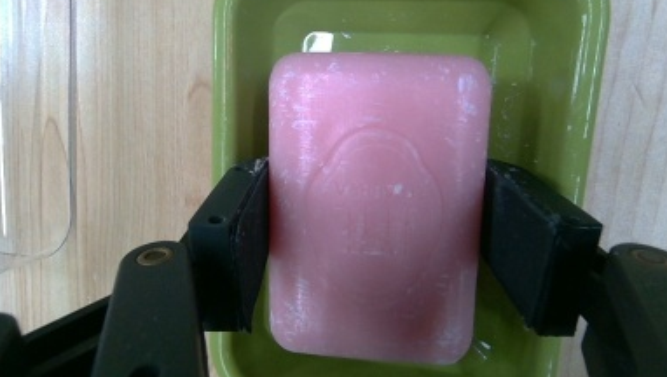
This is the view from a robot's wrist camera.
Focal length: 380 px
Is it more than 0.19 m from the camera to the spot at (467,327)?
no

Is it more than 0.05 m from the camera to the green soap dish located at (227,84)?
yes

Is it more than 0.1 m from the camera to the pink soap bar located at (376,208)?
no

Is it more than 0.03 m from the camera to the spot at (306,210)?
yes

